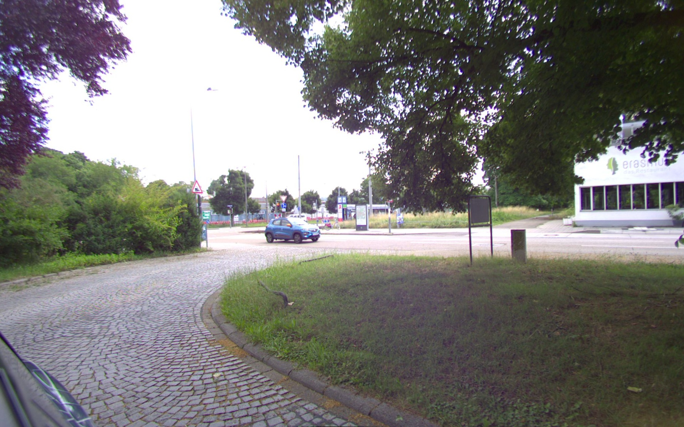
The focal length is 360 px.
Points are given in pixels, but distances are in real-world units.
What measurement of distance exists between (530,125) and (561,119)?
138 centimetres

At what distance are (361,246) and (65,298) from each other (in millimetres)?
13482

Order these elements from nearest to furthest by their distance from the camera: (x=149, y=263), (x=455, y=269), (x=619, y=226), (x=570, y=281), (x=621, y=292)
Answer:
(x=621, y=292) → (x=570, y=281) → (x=455, y=269) → (x=149, y=263) → (x=619, y=226)

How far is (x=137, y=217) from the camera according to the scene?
1598 cm

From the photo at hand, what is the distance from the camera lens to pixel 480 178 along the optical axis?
9.41 m

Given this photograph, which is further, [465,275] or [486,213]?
[486,213]

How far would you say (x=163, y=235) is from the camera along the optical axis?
638 inches

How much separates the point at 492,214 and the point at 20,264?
14.8 meters

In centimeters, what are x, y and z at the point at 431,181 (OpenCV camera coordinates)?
(255, -81, 960)

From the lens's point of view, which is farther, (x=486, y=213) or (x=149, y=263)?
(x=149, y=263)

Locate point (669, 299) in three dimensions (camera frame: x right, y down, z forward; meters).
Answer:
(4.67, 1.19, 4.98)

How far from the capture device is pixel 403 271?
9193mm

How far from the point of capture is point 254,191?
74772 millimetres

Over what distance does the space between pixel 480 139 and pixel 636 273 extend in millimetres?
4101

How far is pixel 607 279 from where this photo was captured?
6661mm

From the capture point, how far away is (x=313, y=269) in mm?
10400

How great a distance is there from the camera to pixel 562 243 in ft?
56.6

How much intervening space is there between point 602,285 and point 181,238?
54.1 feet

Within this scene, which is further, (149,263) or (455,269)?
(149,263)

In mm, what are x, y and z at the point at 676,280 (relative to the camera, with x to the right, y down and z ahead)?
(6047, 1188, 6320)

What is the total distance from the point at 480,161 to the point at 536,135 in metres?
1.61

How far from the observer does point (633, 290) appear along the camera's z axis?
5.80m

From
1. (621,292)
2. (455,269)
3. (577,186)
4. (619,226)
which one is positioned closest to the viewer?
(621,292)
